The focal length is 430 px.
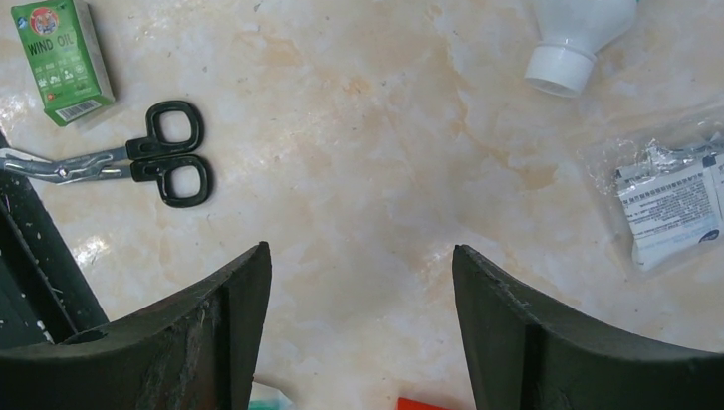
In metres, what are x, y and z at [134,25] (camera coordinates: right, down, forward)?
(-0.131, -0.104, 0.248)

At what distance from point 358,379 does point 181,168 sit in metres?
0.167

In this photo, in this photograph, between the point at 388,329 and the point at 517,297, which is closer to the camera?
the point at 517,297

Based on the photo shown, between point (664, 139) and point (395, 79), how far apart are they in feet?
0.496

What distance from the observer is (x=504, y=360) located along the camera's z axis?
0.309ft

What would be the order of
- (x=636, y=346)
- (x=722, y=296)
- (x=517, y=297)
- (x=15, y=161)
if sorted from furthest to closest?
(x=15, y=161) > (x=722, y=296) > (x=517, y=297) > (x=636, y=346)

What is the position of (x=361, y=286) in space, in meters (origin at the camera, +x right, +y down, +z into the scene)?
(0.000, 0.048, 0.258)

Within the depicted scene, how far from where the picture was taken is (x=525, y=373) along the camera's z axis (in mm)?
82

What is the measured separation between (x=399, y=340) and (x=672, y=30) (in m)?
0.229

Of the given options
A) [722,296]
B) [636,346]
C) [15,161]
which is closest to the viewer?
[636,346]

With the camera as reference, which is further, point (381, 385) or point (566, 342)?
point (381, 385)

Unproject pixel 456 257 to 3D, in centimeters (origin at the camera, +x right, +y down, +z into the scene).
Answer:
(3.3, 1.8, 14.7)

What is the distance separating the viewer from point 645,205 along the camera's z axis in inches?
8.61

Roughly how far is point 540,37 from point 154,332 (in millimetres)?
230

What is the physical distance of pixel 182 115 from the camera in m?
0.253

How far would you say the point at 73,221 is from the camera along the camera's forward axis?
0.271 meters

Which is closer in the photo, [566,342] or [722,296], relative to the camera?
[566,342]

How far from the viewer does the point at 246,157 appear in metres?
0.254

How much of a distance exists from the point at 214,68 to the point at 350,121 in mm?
84

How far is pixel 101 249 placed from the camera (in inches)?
10.71

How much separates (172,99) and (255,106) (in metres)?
0.050

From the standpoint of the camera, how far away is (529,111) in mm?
234

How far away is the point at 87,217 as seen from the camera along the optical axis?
0.885 ft
